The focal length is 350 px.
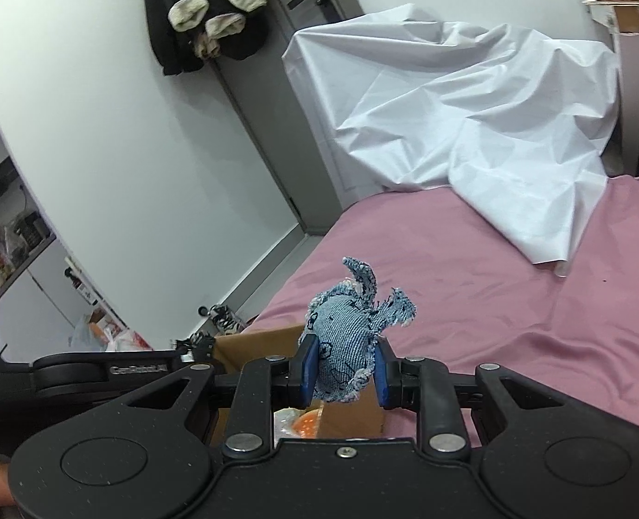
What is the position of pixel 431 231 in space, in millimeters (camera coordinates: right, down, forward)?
(146, -38, 436)

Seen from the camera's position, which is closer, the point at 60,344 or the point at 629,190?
the point at 629,190

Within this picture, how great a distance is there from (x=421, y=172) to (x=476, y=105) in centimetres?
18.4

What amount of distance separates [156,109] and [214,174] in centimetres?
37.9

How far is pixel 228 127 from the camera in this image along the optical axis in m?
1.406

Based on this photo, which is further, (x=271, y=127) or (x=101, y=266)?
(x=271, y=127)

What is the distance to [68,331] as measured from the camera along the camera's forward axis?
6.113ft

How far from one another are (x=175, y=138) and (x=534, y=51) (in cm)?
125.5

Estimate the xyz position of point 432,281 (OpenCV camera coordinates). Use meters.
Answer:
(0.124, 0.025, 0.368)

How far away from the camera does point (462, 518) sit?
0.036 metres

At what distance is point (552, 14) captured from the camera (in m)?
0.511

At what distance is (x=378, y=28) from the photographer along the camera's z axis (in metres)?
0.597

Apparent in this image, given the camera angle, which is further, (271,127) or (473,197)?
(271,127)

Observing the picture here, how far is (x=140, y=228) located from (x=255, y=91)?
2.328ft

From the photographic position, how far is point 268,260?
1587 millimetres

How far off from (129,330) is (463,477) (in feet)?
4.815

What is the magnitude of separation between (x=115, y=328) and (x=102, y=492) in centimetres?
161.0

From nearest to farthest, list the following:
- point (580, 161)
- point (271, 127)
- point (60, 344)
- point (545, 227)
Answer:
point (545, 227) < point (580, 161) < point (271, 127) < point (60, 344)

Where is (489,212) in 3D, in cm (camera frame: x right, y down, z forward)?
(20.6, -5.8, 38.3)

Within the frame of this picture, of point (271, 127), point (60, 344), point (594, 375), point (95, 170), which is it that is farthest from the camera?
point (60, 344)

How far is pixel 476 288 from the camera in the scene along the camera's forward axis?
0.325 metres

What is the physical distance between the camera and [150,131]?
116.7cm

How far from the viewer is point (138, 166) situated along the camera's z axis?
115.3 centimetres
